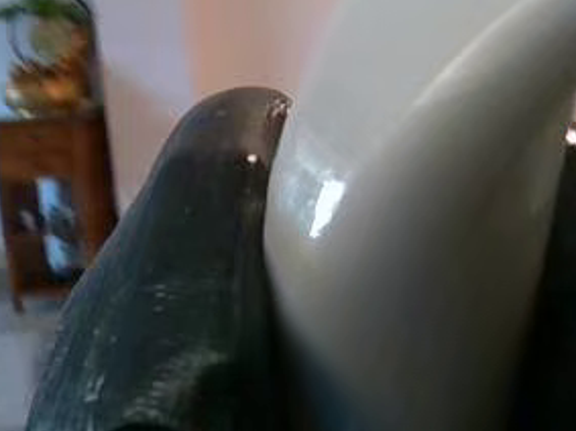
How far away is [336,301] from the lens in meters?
0.06

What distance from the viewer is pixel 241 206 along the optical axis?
0.07 meters

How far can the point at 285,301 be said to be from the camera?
0.199 ft

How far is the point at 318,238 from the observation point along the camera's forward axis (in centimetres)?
5.8

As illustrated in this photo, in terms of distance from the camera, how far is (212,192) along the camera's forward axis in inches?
2.63

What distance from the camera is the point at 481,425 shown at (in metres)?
0.07
